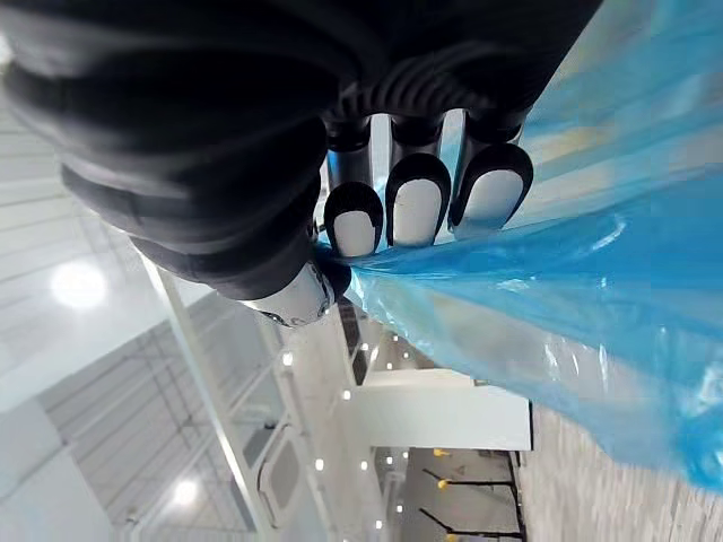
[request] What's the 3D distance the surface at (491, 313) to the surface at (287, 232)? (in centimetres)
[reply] 10.8 cm
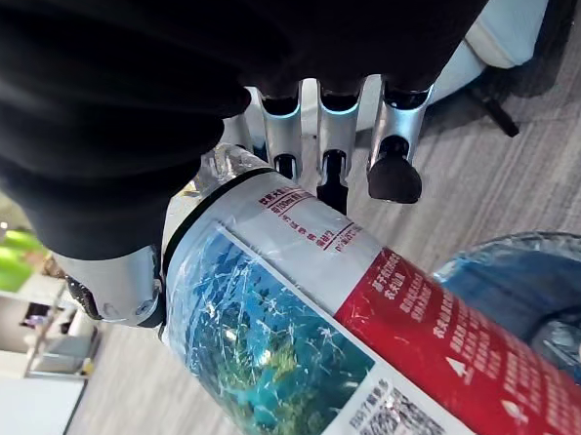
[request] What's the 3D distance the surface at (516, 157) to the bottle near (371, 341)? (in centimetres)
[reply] 61.7 cm
